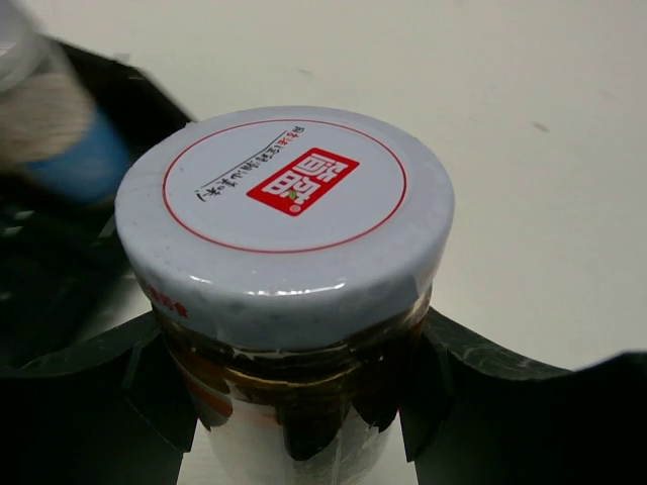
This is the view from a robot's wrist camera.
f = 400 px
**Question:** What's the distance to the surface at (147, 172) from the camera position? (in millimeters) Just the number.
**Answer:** 79

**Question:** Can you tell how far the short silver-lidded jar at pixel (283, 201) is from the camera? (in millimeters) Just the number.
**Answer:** 72

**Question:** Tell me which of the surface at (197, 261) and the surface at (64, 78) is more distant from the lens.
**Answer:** surface at (64, 78)

